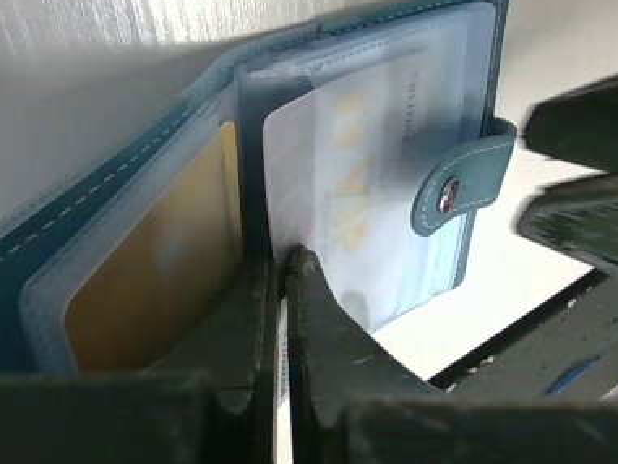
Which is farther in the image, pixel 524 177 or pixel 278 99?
pixel 524 177

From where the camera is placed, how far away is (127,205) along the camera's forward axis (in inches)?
3.66

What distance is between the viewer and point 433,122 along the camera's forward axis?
161 millimetres

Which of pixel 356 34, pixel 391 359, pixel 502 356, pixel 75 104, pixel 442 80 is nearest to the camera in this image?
pixel 391 359

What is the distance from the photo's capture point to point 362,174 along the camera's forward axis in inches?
5.95

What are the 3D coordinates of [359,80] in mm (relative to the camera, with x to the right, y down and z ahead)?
(11, -33, 137)

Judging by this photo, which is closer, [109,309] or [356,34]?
[109,309]

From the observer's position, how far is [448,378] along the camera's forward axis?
0.267 m

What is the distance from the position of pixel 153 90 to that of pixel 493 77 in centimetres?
9.4

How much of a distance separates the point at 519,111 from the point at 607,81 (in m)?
0.045

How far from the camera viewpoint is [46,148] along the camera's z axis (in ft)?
0.366

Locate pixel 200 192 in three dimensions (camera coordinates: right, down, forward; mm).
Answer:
(-19, -7, 111)

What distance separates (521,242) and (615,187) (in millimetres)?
113

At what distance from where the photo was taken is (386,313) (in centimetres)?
19.4

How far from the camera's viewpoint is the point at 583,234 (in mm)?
139

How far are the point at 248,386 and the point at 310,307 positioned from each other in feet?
0.111

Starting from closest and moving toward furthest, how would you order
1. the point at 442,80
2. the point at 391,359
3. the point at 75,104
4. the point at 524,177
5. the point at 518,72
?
the point at 391,359, the point at 75,104, the point at 442,80, the point at 518,72, the point at 524,177

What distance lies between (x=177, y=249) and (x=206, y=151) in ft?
0.059

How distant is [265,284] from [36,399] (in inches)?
3.41

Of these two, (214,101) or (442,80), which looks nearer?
(214,101)

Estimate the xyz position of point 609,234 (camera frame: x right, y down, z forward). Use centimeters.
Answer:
(6.4, 0.0, 13.7)

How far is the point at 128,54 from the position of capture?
111 mm

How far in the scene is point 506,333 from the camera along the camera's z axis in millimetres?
279
